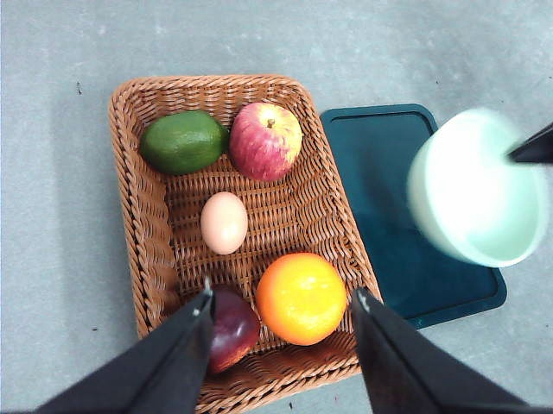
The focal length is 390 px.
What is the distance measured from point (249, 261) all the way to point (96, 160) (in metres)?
0.184

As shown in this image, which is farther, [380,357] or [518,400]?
[380,357]

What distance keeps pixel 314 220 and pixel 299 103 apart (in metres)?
0.126

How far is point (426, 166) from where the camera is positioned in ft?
1.072

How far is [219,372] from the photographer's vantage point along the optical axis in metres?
0.304

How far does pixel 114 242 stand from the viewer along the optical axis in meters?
0.368

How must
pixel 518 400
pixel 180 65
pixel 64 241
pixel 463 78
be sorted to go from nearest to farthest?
pixel 518 400 → pixel 64 241 → pixel 180 65 → pixel 463 78

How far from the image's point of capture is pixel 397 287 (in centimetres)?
42.1

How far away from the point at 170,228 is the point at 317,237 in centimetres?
14.3

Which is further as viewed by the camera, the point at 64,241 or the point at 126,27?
the point at 126,27

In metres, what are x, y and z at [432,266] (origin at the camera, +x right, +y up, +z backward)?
(0.162, -0.067, -0.442)

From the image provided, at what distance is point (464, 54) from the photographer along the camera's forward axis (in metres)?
0.606

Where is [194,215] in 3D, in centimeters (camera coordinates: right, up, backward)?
(-9.2, -0.9, -38.8)

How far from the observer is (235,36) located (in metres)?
0.504

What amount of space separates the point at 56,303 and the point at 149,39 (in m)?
0.312

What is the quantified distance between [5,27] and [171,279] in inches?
13.49

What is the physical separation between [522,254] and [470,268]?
12.5 centimetres

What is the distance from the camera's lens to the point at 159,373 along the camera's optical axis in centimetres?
8.1

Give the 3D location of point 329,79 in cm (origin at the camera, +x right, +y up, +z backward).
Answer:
(5.5, 16.7, -51.6)

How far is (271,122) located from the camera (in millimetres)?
371

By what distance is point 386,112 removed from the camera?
509mm

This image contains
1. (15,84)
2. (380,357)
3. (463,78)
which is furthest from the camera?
(463,78)

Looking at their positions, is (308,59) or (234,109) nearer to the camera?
(234,109)
